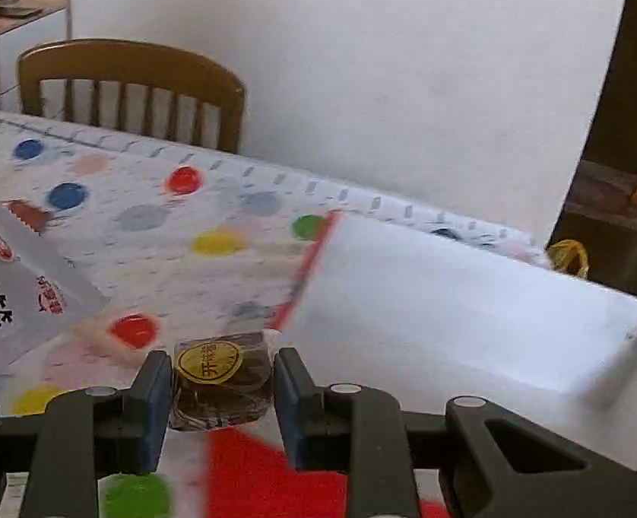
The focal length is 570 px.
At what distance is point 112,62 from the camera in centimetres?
92.1

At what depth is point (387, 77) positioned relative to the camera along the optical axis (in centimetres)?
122.2

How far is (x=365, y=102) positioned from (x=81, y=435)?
125.7cm

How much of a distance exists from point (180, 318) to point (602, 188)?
2.704 meters

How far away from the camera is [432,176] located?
1.341 meters

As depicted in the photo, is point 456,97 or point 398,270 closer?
point 398,270

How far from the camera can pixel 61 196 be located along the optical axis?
55.6 cm

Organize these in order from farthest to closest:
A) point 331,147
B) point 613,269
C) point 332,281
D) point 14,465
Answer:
point 613,269 → point 331,147 → point 332,281 → point 14,465

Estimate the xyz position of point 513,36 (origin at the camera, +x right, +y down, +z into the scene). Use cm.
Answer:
(43.9, -46.7, 112.1)

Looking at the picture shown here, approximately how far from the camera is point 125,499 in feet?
1.007

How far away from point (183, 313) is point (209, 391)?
322 mm

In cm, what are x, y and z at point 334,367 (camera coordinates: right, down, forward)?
(1.3, 8.2, 42.8)

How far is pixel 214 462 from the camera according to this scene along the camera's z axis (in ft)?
1.116

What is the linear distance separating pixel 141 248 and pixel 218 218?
0.298 feet

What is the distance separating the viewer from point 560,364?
1.387ft

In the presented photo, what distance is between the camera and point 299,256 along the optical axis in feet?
1.769

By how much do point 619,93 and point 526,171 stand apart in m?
1.767

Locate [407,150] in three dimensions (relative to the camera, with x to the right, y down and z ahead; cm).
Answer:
(21.4, -24.9, 131.3)

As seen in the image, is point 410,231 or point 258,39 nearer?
point 410,231

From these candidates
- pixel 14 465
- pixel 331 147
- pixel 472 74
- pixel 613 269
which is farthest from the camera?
pixel 613 269

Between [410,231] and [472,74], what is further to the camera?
[472,74]

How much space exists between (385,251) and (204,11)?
3.274 feet

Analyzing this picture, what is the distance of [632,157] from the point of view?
8.952 feet
